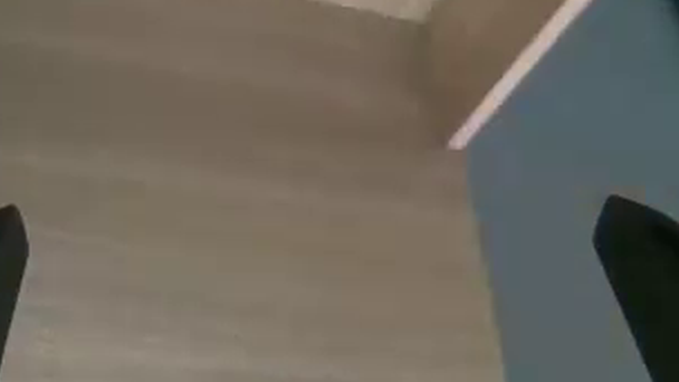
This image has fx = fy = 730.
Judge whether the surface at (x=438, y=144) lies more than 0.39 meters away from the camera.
yes
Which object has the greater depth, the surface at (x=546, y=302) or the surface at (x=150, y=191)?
It's the surface at (x=546, y=302).
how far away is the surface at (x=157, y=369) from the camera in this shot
It's 0.434 meters away.
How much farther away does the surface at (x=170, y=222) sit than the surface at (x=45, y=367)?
Depth difference is 0.090 meters.
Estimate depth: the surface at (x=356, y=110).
I'd say 0.626 meters.
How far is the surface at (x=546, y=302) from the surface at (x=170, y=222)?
They're about 1.299 meters apart.
